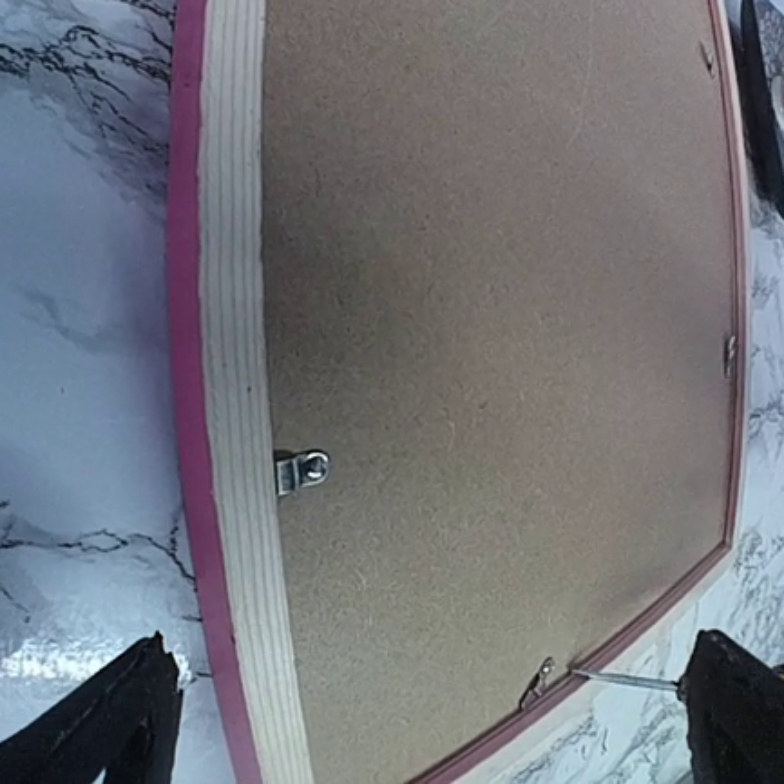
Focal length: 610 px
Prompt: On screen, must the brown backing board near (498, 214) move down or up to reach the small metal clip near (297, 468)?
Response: down

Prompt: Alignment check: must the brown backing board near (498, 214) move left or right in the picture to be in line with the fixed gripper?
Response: left

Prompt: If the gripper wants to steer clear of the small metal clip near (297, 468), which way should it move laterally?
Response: right

